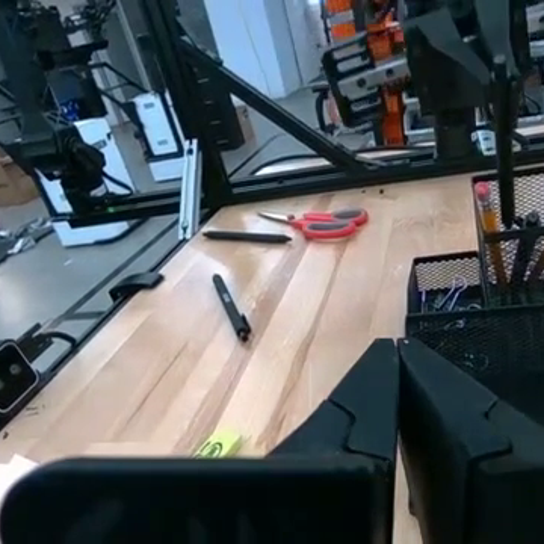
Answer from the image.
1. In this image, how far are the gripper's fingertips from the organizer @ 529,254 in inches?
8.2 inches.
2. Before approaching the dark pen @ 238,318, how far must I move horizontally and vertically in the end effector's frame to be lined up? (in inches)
4.2 inches to the left, then 5.4 inches down.
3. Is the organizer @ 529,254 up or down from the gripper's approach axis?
Down.
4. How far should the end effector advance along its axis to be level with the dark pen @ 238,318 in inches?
11.9 inches.
